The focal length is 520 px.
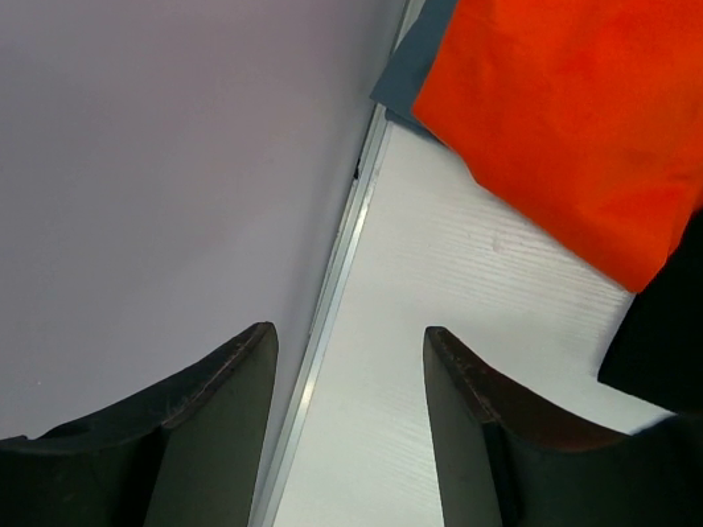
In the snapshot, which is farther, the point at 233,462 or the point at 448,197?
the point at 448,197

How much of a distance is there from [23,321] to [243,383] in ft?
0.408

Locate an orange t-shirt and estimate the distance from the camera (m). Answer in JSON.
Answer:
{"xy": [586, 97], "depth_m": 0.260}

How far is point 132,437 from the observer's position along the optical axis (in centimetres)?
6.7

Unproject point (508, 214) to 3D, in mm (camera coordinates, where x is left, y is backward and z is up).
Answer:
(-109, -357, 34)

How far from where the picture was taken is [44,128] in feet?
0.585

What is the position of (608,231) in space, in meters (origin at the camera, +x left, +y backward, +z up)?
(-0.144, -0.283, 0.018)

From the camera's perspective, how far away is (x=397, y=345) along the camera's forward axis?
382 millimetres

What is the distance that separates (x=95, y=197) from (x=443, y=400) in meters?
0.163

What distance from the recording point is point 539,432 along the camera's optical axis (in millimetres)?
70

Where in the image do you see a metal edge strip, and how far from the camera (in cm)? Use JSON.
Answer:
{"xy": [348, 229], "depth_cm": 40.0}

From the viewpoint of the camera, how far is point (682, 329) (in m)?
0.311

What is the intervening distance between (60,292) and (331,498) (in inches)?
10.84

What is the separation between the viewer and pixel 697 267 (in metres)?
0.305

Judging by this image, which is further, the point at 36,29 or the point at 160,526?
the point at 36,29

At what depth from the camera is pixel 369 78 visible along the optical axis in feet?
1.293

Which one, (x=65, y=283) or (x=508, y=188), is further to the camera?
(x=508, y=188)

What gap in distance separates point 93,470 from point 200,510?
1.54 inches

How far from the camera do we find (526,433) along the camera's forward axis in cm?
6.8
